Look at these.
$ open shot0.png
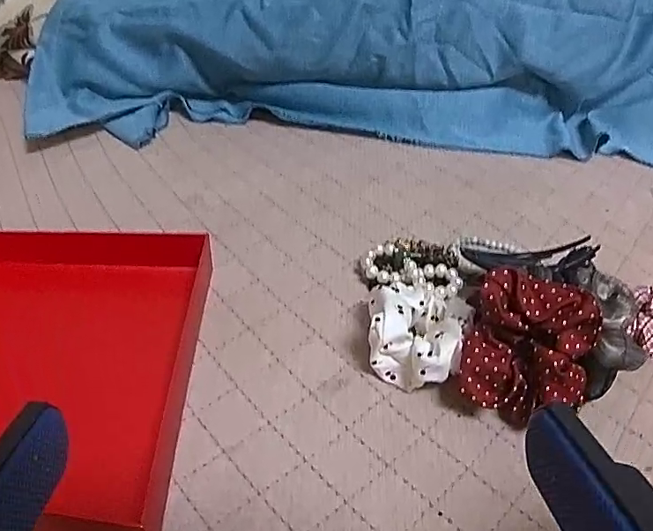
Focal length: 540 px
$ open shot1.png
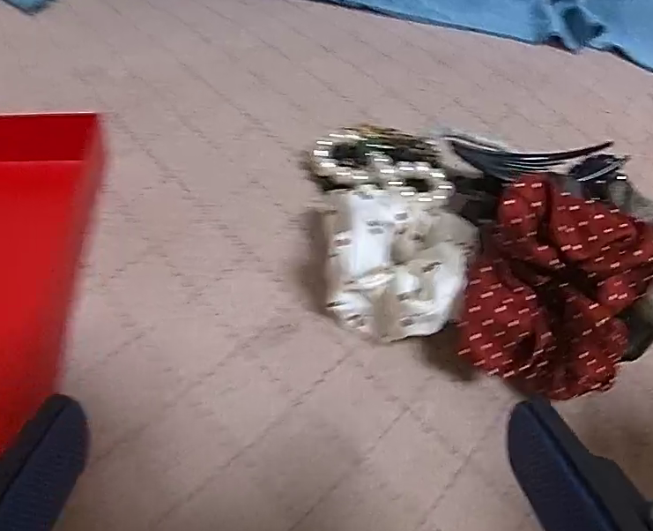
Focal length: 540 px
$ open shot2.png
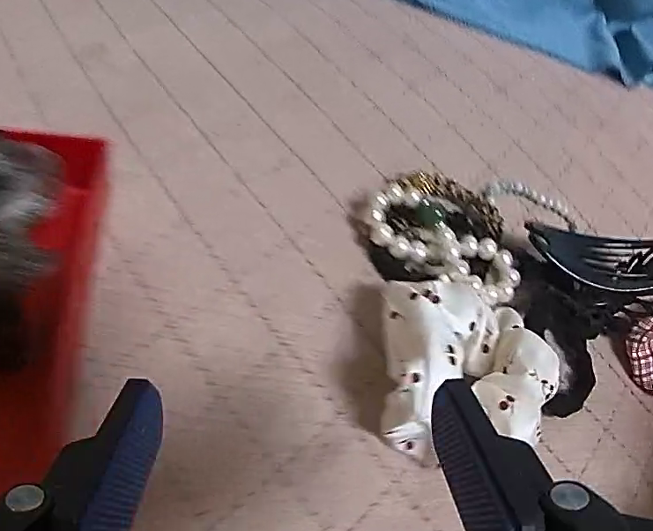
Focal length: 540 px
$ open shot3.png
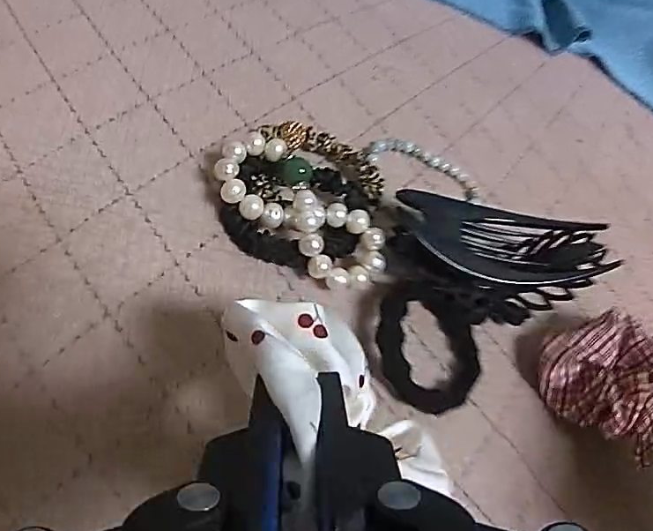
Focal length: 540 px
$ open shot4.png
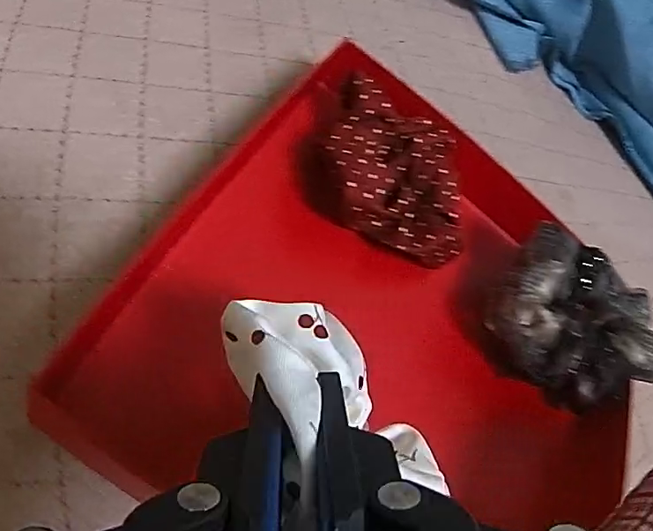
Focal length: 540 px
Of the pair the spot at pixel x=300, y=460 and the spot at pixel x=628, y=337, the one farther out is the spot at pixel x=628, y=337.
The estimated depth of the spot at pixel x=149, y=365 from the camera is 173 mm.
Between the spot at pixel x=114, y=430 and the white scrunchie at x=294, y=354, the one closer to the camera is the white scrunchie at x=294, y=354.
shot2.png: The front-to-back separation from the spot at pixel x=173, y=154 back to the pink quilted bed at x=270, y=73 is 46 mm.
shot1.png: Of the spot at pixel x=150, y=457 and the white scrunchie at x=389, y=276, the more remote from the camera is the white scrunchie at x=389, y=276.
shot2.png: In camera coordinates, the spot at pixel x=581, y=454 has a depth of 223 mm.
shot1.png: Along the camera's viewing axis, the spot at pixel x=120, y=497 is 179 mm out.
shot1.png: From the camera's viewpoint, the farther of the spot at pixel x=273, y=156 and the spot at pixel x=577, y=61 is the spot at pixel x=577, y=61.
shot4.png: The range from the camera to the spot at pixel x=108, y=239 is 189 mm.
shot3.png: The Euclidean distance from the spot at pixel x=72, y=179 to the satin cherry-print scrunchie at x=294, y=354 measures 130 mm.
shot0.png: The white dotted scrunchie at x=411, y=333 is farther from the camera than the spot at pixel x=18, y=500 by 252 mm.
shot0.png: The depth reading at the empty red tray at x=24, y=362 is 327 mm.
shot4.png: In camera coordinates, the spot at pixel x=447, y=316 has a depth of 253 mm.
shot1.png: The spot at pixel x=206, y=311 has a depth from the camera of 238 mm.
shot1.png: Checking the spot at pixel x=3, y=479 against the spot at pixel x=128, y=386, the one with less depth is the spot at pixel x=3, y=479.
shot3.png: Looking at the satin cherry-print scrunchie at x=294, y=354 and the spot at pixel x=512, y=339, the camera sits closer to the satin cherry-print scrunchie at x=294, y=354.
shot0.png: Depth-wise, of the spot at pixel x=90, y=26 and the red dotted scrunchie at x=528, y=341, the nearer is the red dotted scrunchie at x=528, y=341.
